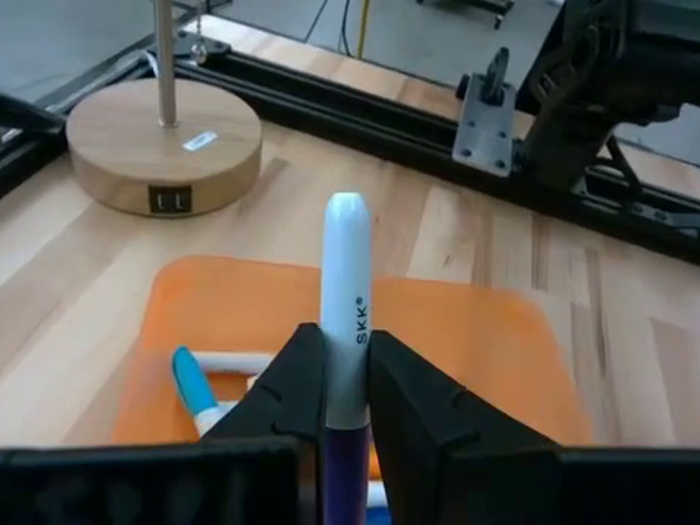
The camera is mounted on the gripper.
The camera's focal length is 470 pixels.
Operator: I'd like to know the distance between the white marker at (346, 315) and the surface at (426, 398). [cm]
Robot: 3.1
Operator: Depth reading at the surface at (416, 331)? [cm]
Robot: 29.4
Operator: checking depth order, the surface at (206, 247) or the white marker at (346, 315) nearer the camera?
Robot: white marker at (346, 315)
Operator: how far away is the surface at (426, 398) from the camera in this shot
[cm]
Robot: 7.3
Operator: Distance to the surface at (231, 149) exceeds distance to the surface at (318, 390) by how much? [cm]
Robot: 26.2
